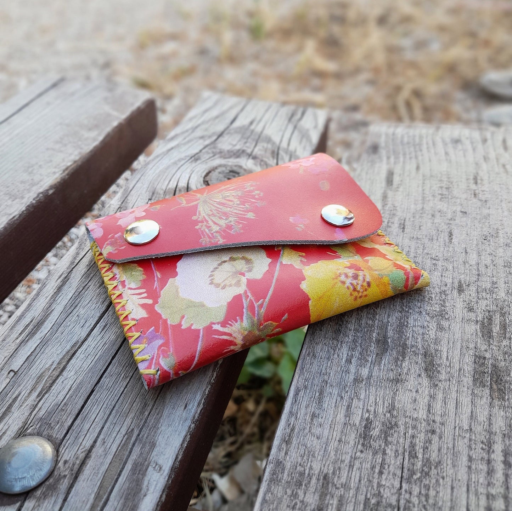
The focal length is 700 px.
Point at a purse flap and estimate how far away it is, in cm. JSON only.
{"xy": [246, 213], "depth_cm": 27.2}
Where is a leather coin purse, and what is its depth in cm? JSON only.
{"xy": [245, 264], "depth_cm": 26.1}
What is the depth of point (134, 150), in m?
0.376
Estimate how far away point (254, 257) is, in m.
0.263
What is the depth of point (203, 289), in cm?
25.3
